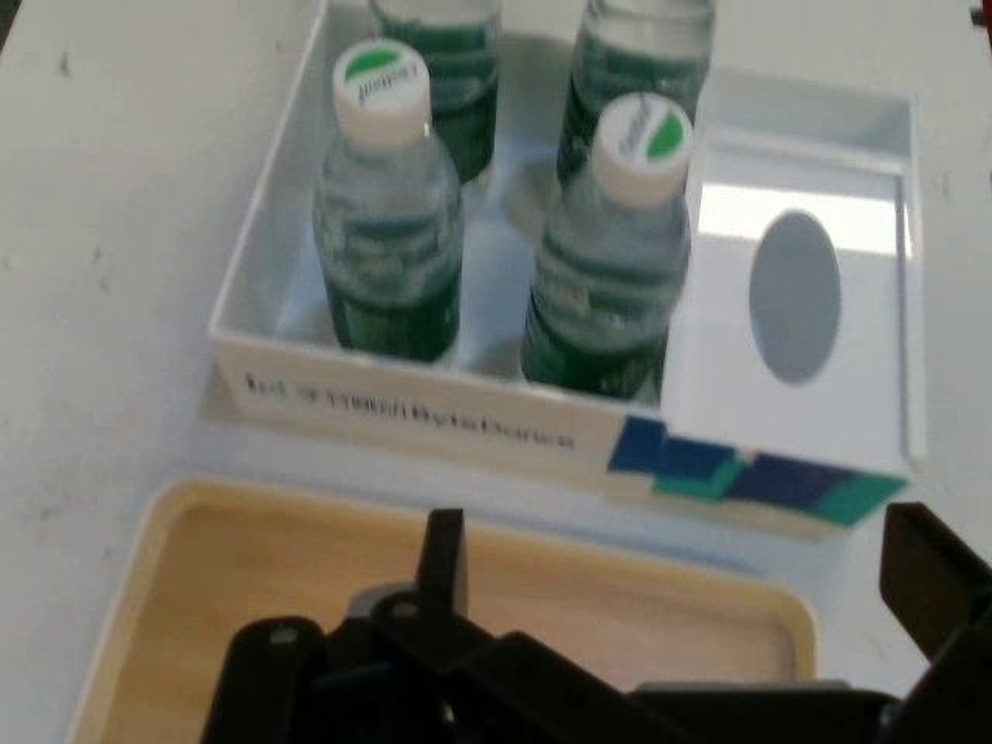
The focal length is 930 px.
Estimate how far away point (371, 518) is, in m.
0.441
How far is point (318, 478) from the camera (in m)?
0.449
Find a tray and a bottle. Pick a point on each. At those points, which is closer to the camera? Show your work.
Tray: pixel (228, 557), depth ≈ 43.1 cm
Bottle: pixel (388, 200), depth ≈ 33.8 cm
Depths: 33.8 < 43.1
Answer: bottle
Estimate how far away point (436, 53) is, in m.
0.405
